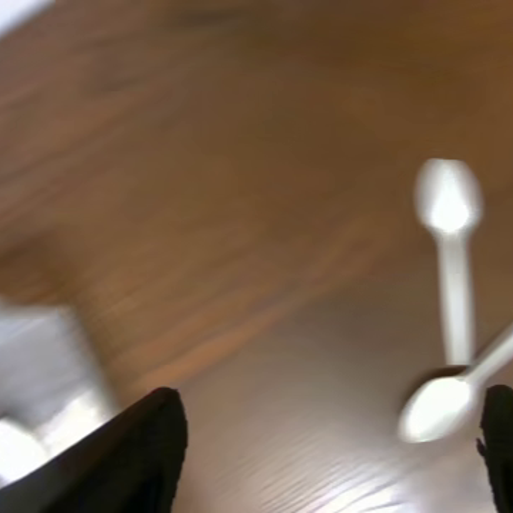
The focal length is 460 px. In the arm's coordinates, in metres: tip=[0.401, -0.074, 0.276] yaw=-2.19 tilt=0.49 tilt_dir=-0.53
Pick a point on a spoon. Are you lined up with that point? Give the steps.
Spoon: pixel (441, 403)
Where the gripper would land: (343, 319)
Gap right in the image ≈ 0.079 m
Gap up in the image ≈ -0.068 m
Image right, in the arm's axes = (cos(yaw), sin(yaw)) = (cos(-2.19), sin(-2.19)) = (-0.580, -0.814)
Image up, in the arm's axes = (-sin(yaw), cos(yaw)) = (0.814, -0.580)
Move = gap right × image right + gap up × image up = 0.079 × (-0.580, -0.814) + (-0.068) × (0.814, -0.580) = (-0.101, -0.025) m
Target = tip + move = (0.401, -0.074) + (-0.101, -0.025) = (0.300, -0.099) m
Length of the move = √((-0.101)² + (-0.025)²) = 0.104 m
Lined up (within 0.02 m)? 0.104 ≥ 0.02, so no
